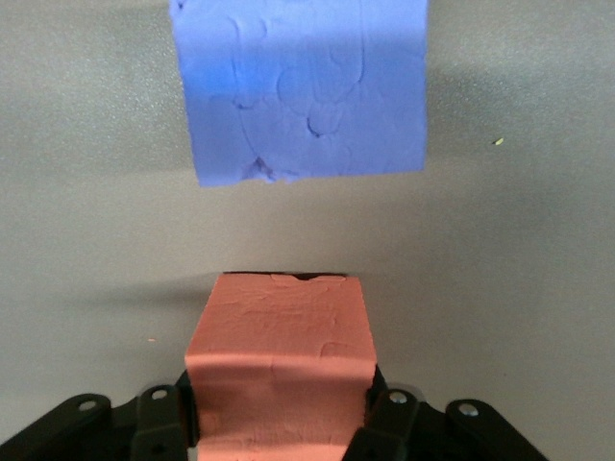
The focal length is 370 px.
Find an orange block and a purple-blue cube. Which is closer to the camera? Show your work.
Orange block: at (280, 336), depth ~ 12.5 cm
Purple-blue cube: at (303, 86), depth ~ 9.2 cm
Comparison: 9.2 < 12.5
Closer: purple-blue cube
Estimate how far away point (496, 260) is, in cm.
17.4
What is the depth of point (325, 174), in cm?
9.9
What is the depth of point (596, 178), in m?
0.163
